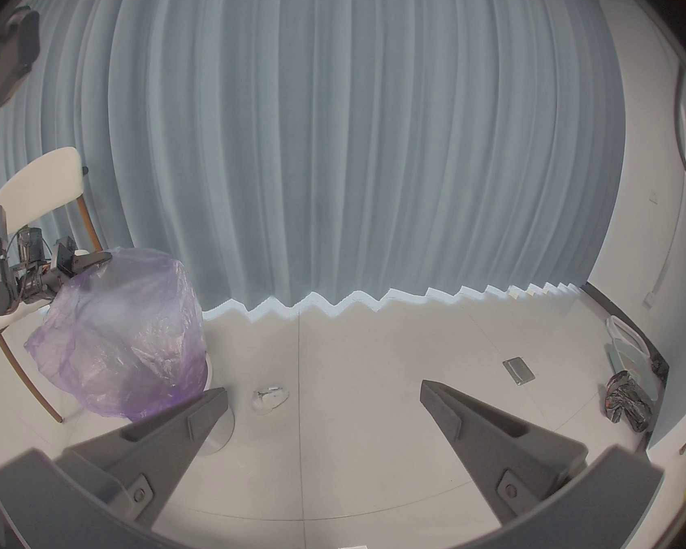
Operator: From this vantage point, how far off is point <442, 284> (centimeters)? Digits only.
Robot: 93.1
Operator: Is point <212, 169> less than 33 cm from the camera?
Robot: No.
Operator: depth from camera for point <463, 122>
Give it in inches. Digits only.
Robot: 23.2
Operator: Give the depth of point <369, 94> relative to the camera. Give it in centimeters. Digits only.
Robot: 53.1
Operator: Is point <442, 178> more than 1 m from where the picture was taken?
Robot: No.
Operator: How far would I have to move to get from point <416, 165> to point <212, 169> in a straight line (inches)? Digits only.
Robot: 26.8
